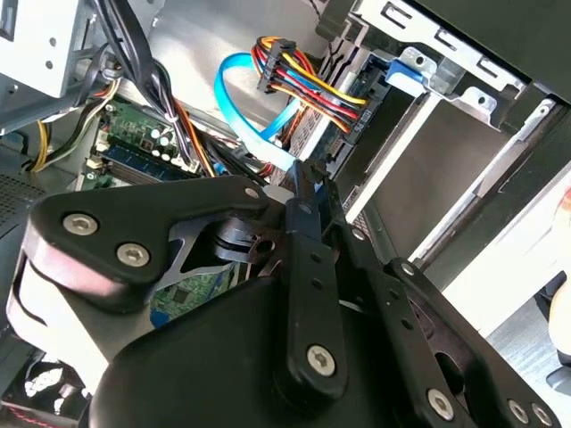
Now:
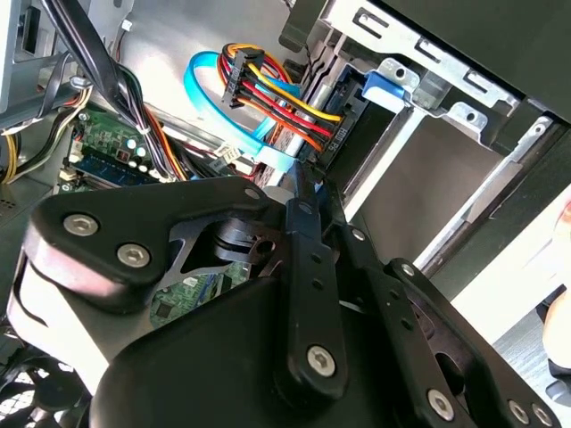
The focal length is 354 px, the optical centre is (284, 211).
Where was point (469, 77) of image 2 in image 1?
[482, 63]
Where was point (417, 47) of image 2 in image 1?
[436, 37]
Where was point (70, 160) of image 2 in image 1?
[98, 148]
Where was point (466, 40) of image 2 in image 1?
[480, 30]
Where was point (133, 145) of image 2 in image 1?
[156, 135]
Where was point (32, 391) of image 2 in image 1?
[59, 369]
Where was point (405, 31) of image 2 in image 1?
[426, 22]
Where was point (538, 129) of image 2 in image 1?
[542, 110]
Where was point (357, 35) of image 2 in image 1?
[384, 26]
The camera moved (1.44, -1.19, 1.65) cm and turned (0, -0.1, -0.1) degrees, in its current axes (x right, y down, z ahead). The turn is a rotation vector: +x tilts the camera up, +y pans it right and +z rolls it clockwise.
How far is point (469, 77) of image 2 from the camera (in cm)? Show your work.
Same point in image 1: (482, 63)
Lens distortion: small
Without the rotation = (482, 63) rotated by (0, 0.1, 0.1) degrees = (483, 63)
Disparity in x = 483 − 469 = 14 px
Pixels from centre = 483 − 284 = 199 px
Depth = (focal length × move right − pixels from centre × move ahead) ÷ disparity = (354 × 1.44 − 199 × 1.65) ÷ 14 = (509.76 − 328.35) ÷ 14 = 181.41 ÷ 14 = 13.0 cm
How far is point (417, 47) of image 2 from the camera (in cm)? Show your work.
Same point in image 1: (436, 37)
Lens distortion: small
Without the rotation = (436, 37) rotated by (0, 0.1, 0.1) degrees = (437, 37)
Disparity in x = 437 − 417 = 20 px
Pixels from centre = 437 − 284 = 153 px
Depth = (focal length × move right − pixels from centre × move ahead) ÷ disparity = (354 × 1.44 − 153 × 1.65) ÷ 20 = (509.76 − 252.45) ÷ 20 = 257.31 ÷ 20 = 12.9 cm
